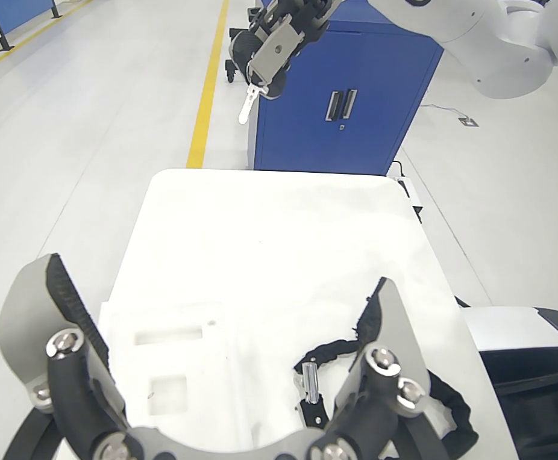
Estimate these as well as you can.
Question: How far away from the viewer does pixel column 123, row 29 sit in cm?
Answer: That's 351 centimeters.

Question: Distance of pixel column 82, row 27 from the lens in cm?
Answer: Pixel column 82, row 27 sits about 356 centimeters away.

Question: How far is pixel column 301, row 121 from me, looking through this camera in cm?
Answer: Depth: 124 centimeters.

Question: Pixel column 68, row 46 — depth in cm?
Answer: Around 305 centimeters.

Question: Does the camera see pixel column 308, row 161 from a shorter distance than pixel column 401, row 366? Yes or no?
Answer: No

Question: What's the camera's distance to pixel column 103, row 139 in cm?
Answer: 184 centimeters.

